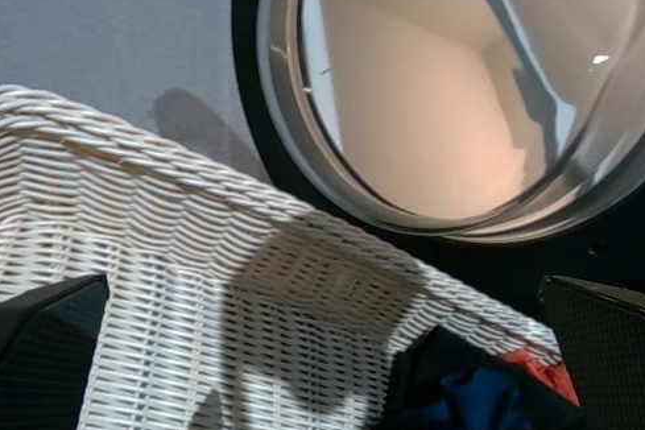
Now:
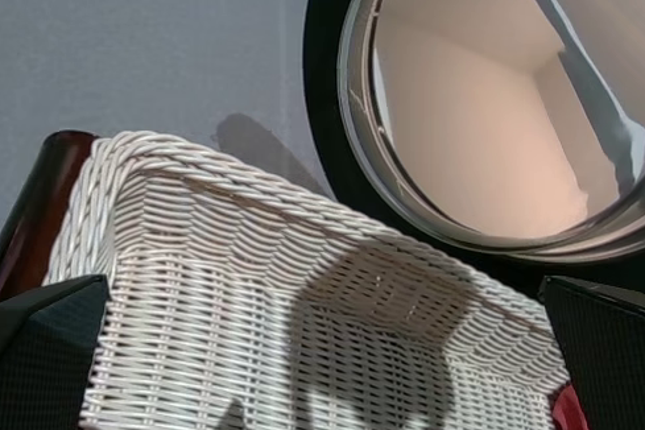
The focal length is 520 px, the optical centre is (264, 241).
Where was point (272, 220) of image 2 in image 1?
[169, 191]
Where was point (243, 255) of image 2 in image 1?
[142, 229]
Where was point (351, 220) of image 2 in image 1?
[256, 192]
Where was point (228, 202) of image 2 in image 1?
[118, 169]
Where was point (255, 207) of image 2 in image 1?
[148, 176]
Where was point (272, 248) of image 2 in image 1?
[173, 222]
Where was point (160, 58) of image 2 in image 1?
[93, 29]
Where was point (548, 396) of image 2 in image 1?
hidden
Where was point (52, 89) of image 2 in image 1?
out of view
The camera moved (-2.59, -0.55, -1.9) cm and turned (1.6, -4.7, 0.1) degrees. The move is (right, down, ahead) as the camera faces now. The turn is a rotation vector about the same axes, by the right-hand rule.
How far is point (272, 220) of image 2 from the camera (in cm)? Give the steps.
In image 1: (169, 191)
Lens distortion: small
With the camera's turn undone = (169, 191) rotated by (-1.6, 4.7, -0.1) degrees = (213, 206)
Disparity in x = 213 - 272 = -59 px
Pixels from centre = 213 - 264 = -51 px
Depth = (focal length × move right - pixels from centre × move ahead) / disparity = (520 × (-2.59) - (-51) × (-1.9)) / (-59) = (-1346.8 - 96.9) / (-59) = -1443.7 / (-59) = 24.5 cm
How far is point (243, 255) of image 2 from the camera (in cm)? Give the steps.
In image 1: (142, 229)
Lens distortion: small
With the camera's turn undone = (142, 229) rotated by (-1.6, 4.7, -0.1) degrees = (186, 244)
Disparity in x = 186 - 243 = -57 px
Pixels from centre = 186 - 264 = -78 px
Depth = (focal length × move right - pixels from centre × move ahead) / disparity = (520 × (-2.59) - (-78) × (-1.9)) / (-57) = (-1346.8 - 148.2) / (-57) = -1495 / (-57) = 26.2 cm
